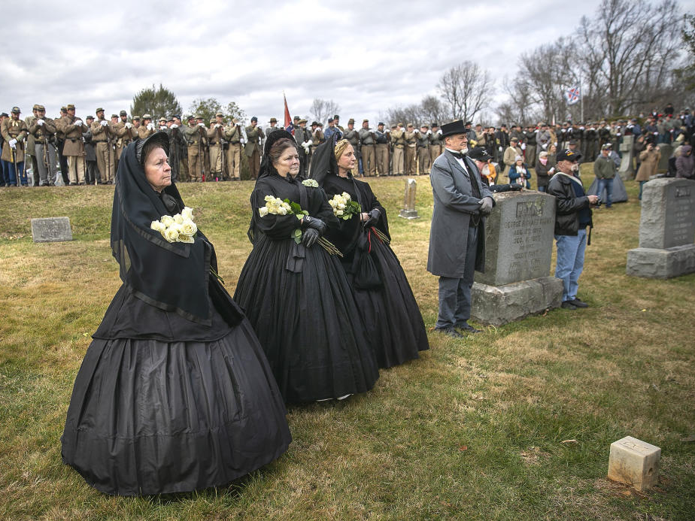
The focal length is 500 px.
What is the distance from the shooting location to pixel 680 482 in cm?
300

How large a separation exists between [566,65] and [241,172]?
39007mm

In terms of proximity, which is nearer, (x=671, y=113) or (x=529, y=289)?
(x=529, y=289)

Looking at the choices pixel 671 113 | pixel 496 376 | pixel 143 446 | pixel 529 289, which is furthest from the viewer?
pixel 671 113

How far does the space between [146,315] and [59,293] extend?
4879 millimetres

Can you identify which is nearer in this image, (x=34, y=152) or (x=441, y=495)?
(x=441, y=495)

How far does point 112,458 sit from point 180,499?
1.48 ft

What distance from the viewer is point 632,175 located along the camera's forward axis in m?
20.7

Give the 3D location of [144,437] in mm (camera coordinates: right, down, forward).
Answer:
(-1035, 903, 2532)

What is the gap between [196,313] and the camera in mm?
2761

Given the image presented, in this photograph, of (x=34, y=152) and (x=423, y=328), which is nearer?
(x=423, y=328)

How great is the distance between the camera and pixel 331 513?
2.73m

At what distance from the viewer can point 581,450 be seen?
3347 mm

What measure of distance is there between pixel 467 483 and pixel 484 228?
318cm

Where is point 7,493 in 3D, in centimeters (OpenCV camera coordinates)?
(-193, 133, 282)

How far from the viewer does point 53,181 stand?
14.7 metres

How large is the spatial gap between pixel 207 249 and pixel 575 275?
17.7ft

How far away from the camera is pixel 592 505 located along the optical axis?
111 inches

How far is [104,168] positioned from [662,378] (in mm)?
15098

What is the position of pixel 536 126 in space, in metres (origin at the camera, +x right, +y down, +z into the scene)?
(9.22, -6.53, 24.47)

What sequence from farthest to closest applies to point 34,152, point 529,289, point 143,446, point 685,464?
point 34,152 → point 529,289 → point 685,464 → point 143,446

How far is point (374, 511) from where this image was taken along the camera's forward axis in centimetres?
275

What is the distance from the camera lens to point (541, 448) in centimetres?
340
